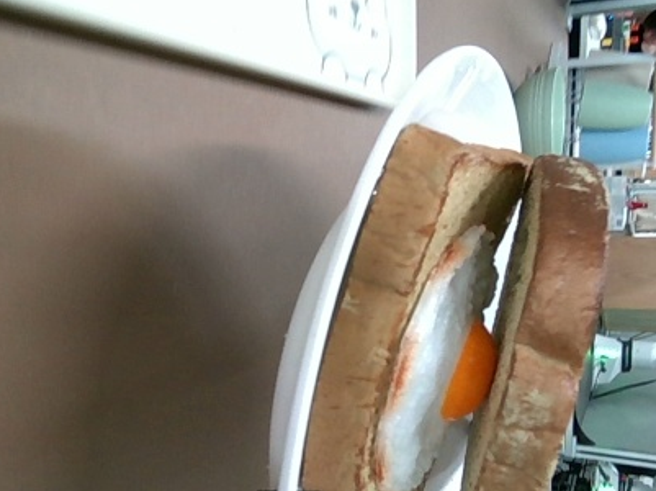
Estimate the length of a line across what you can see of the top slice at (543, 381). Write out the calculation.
Actual span: about 2.1 cm
Edges: (498, 371), (577, 389)
Span in the image = sqrt((577 - 498)^2 + (389 - 371)^2) = 81 px
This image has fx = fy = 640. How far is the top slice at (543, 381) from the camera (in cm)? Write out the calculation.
Depth = focal length * actual span / span in the image = 640 * 2.1 / 81 = 16.6 cm
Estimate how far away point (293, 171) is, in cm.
30.7
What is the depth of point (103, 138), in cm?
19.8
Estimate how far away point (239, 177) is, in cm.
26.6
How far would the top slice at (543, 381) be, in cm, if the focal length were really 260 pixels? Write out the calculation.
Depth = focal length * actual span / span in the image = 260 * 2.1 / 81 = 6.7 cm
